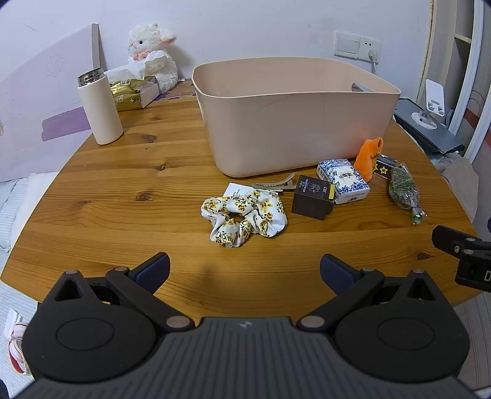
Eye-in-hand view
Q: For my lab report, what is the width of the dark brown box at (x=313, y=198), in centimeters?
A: 4.4cm.
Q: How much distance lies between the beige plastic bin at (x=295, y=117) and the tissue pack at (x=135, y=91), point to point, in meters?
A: 0.446m.
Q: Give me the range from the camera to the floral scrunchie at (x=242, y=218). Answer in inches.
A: 9.4in.
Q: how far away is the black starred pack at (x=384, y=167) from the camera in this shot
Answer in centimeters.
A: 28.8cm.
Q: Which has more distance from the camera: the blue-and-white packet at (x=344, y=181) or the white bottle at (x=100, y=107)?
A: The white bottle.
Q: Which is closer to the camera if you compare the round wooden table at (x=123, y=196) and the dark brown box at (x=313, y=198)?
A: The dark brown box.
